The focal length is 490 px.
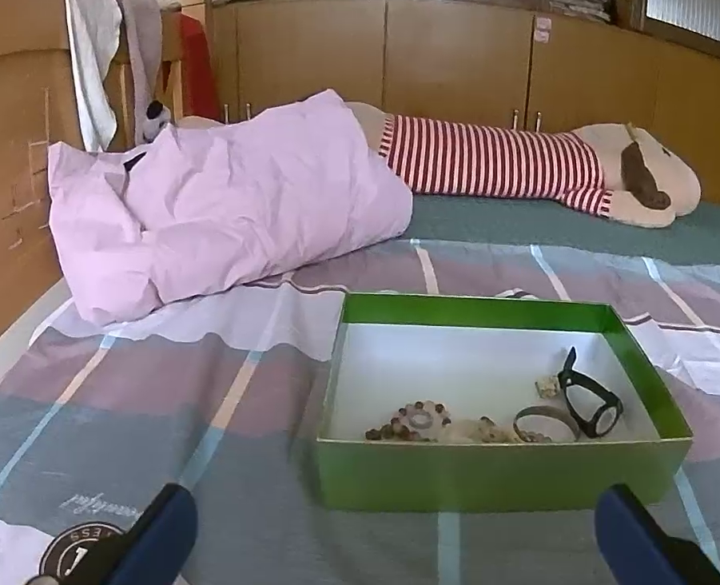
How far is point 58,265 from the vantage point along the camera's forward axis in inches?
24.27

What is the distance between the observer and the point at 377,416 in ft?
1.375

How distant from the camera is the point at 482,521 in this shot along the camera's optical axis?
12.50 inches

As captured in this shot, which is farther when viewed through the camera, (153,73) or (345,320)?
(153,73)

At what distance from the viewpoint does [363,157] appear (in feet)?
2.499

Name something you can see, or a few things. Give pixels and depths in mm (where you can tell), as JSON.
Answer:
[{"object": "black watch", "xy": [594, 400]}, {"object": "bead bracelet", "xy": [422, 418]}, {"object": "pink pillow", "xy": [226, 216], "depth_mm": 631}, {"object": "green box", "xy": [498, 476], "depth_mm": 304}, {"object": "metal bangle", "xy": [543, 422]}, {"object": "long striped plush toy", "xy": [546, 169], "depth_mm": 1025}]

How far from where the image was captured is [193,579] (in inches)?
10.63

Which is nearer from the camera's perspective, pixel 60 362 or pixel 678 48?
pixel 60 362

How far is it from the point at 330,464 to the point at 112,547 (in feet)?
0.798

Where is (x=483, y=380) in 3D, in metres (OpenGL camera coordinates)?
(0.119, -0.084, -0.462)

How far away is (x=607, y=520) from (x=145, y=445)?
387 millimetres

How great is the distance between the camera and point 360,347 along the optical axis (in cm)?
48.5

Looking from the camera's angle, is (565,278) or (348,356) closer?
(348,356)

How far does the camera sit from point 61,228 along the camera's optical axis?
0.553 metres

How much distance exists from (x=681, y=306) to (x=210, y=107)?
1106mm

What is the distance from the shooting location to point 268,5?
1102mm

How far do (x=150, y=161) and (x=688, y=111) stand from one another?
1.399 m

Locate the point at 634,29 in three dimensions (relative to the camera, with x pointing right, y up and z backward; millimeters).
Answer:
(764, 787, -1110)
